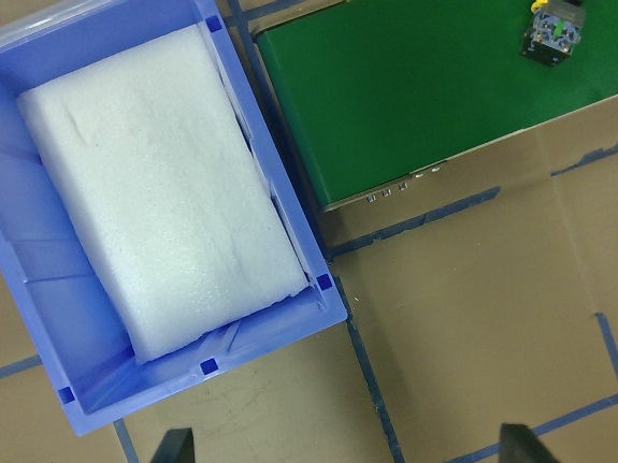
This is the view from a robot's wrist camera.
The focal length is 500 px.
gripper lateral delta to the green conveyor belt (centimeters; count right as positive)	6
the blue bin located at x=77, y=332 lateral offset relative to the gripper (centimeters; count right as positive)	-18
the green conveyor belt ahead of fingertips along the tool axis (centimeters)	26
